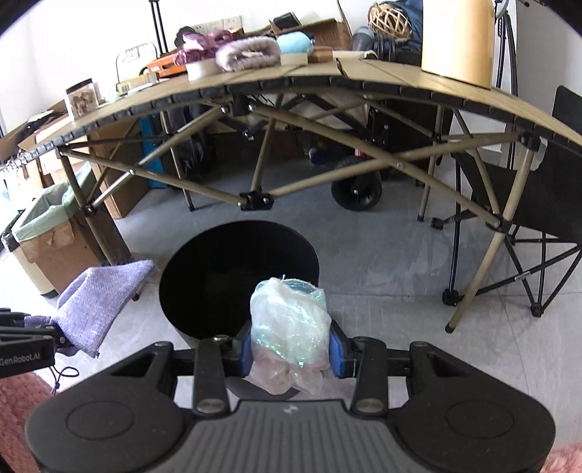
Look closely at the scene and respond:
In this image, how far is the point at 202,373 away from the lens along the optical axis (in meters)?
0.071

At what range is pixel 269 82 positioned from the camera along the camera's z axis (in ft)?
0.654

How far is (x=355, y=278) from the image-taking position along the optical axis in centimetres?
68.8

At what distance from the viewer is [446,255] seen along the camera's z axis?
0.723m

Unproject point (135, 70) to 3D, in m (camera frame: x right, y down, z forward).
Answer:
(-0.878, -1.069, 1.027)

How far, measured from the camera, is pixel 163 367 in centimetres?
7.2

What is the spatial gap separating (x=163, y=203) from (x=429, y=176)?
1034mm

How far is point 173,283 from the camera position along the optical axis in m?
0.370

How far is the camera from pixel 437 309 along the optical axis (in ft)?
1.955

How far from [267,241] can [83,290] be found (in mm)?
306

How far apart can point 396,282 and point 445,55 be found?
1.789 feet

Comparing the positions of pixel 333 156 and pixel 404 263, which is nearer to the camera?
pixel 404 263

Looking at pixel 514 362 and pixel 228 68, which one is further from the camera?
pixel 514 362

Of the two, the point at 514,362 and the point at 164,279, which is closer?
the point at 164,279

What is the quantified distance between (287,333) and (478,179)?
0.624 meters

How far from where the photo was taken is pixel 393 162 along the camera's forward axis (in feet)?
1.016

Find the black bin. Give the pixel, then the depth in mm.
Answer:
[218, 287], 467 mm

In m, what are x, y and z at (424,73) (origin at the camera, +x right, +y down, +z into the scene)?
(0.222, -0.318, 0.332)
